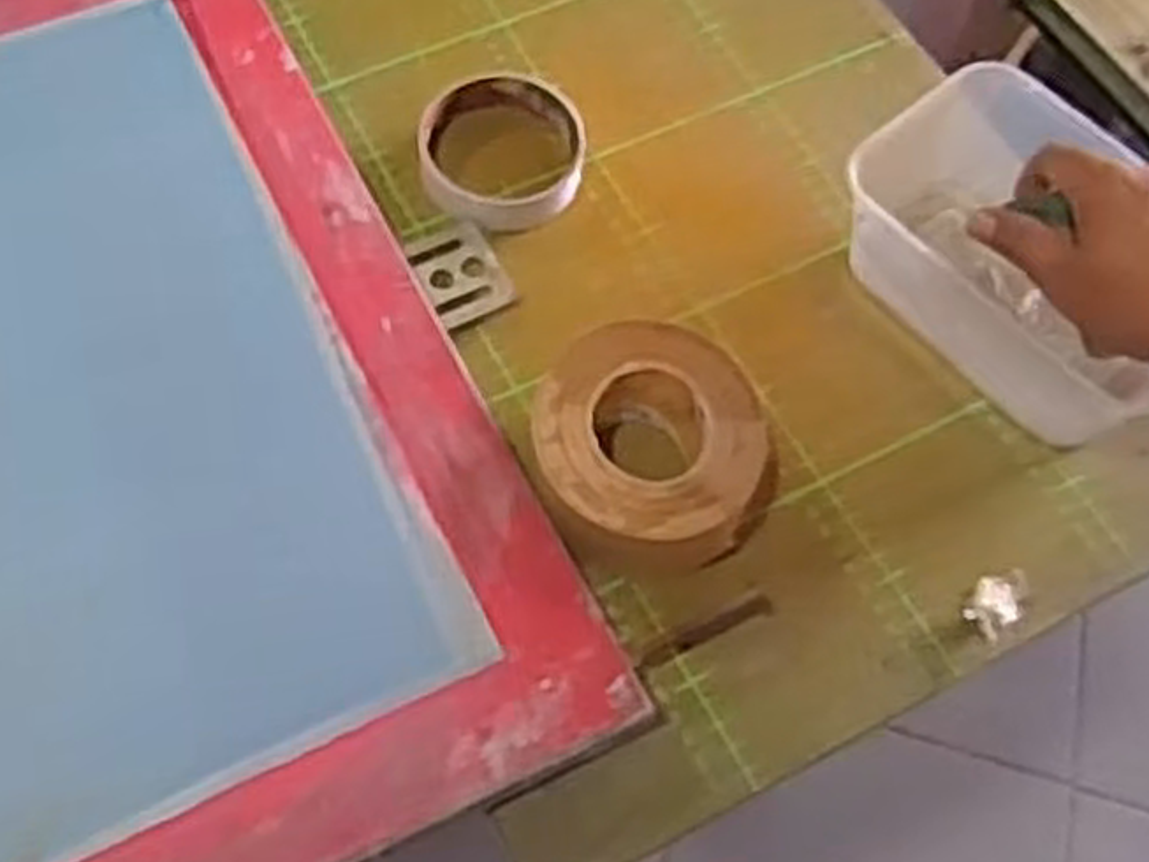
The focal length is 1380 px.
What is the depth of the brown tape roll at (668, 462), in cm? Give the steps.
Edge pixels: (527, 446), (775, 446)
Real span ≈ 10.8 cm
Apparent span = 775 − 527 = 248 px
Depth = focal length × real span ÷ apparent span = 1380 × 10.8 ÷ 248 = 60.1 cm
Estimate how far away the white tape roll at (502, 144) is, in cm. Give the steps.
Edge pixels: (417, 153), (586, 153)
Real span ≈ 8.6 cm
Apparent span = 586 − 417 = 169 px
Depth = focal length × real span ÷ apparent span = 1380 × 8.6 ÷ 169 = 70.2 cm
